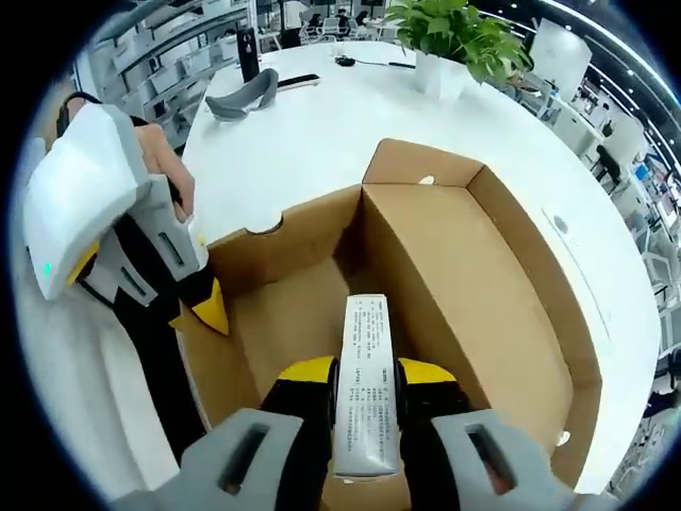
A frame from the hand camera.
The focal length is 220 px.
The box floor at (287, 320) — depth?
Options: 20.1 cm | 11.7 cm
20.1 cm
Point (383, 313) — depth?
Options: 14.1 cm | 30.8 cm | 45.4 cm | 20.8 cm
14.1 cm
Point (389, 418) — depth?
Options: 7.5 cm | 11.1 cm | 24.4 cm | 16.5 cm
7.5 cm
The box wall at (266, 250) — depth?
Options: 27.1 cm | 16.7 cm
16.7 cm
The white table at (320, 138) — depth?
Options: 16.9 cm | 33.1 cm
33.1 cm
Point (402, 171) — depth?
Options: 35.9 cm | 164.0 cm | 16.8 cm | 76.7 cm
16.8 cm
